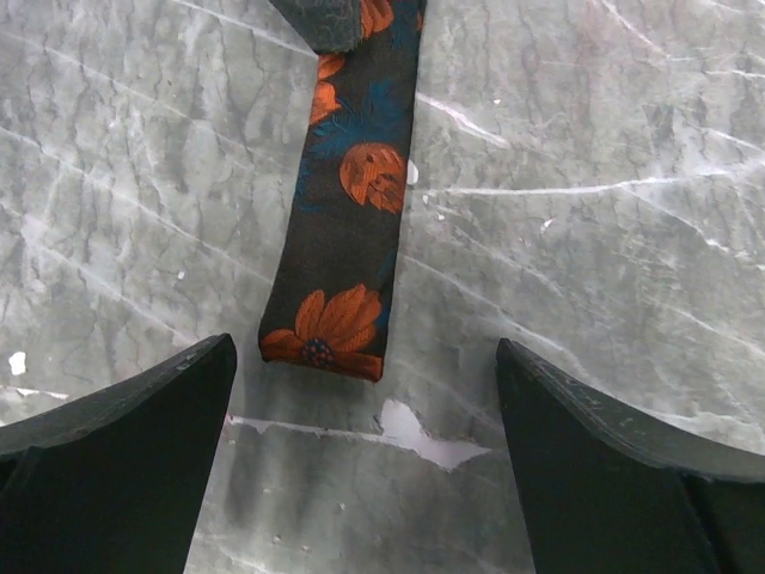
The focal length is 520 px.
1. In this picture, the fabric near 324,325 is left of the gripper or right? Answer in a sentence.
The lateral correction needed for the fabric near 324,325 is to the left.
